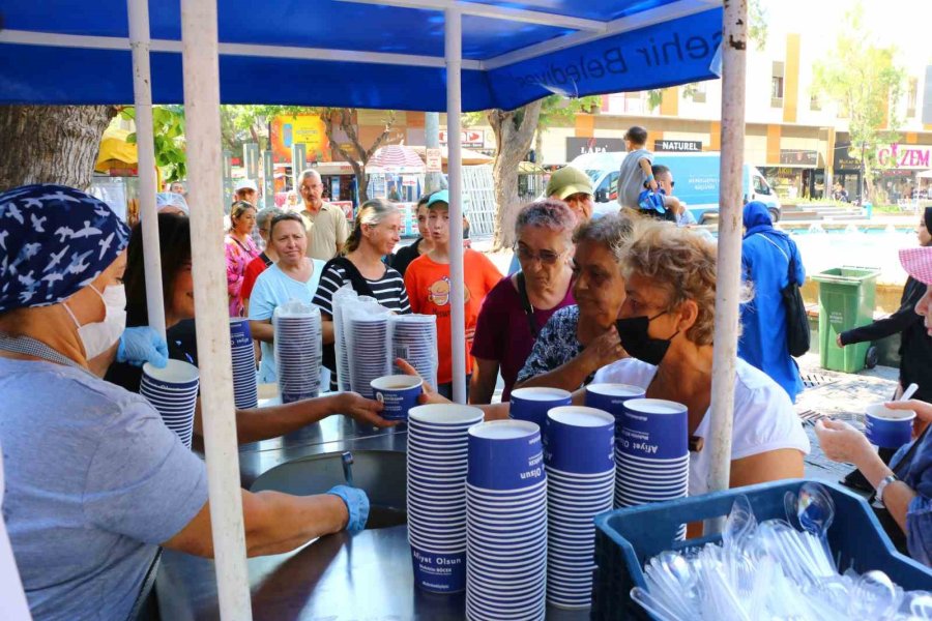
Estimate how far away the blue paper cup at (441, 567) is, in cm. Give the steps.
Endpoints: (412, 569), (465, 569)
Physical size: about 11.1 cm
Size in the image = 465 - 412 = 53 px
Focal length: about 720 px
Depth = focal length * physical size / size in the image = 720 * 11.1 / 53 = 150.8 cm
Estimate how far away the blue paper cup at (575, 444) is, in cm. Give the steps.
Endpoints: (544, 440), (614, 440)
Physical size: about 13.0 cm
Size in the image = 614 - 544 = 70 px
Depth = focal length * physical size / size in the image = 720 * 13.0 / 70 = 133.7 cm
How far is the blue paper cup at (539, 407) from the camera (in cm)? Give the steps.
Endpoints: (509, 401), (572, 401)
Physical size: about 13.6 cm
Size in the image = 572 - 509 = 63 px
Depth = focal length * physical size / size in the image = 720 * 13.6 / 63 = 155.4 cm
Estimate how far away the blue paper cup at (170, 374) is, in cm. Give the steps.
Endpoints: (143, 371), (199, 373)
Physical size: about 15.1 cm
Size in the image = sqrt((199 - 143)^2 + (373 - 371)^2) = 56 px
Depth = focal length * physical size / size in the image = 720 * 15.1 / 56 = 194.1 cm
